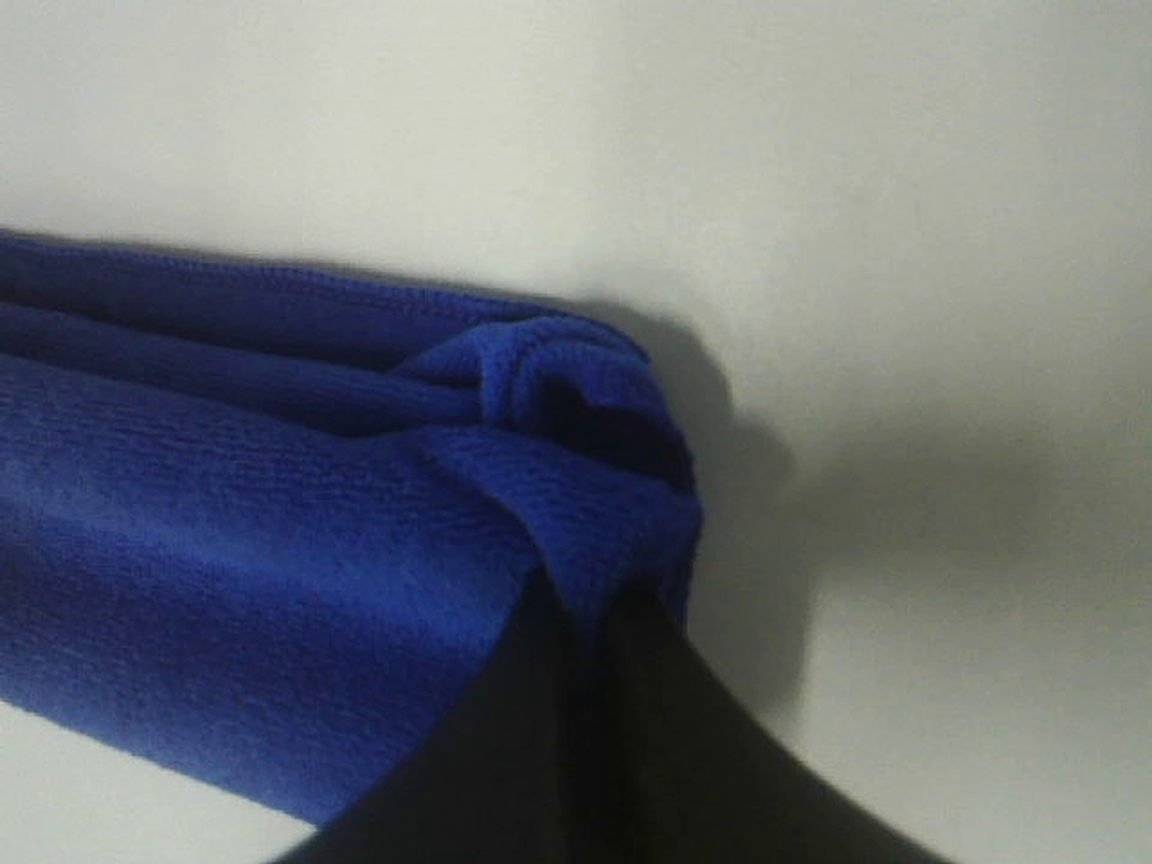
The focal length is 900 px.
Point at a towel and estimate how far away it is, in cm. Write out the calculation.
Pixel: (290, 485)
Edge pixels: (302, 818), (361, 280)
Apparent size = √((361 − 302)² + (818 − 280)²) = 541 px
Real size ≈ 8.5 cm
Depth = focal length × real size / apparent size = 900 × 8.5 / 541 = 14.1 cm
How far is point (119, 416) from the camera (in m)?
0.142
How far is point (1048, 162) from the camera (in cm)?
11.0
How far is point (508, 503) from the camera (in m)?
0.121
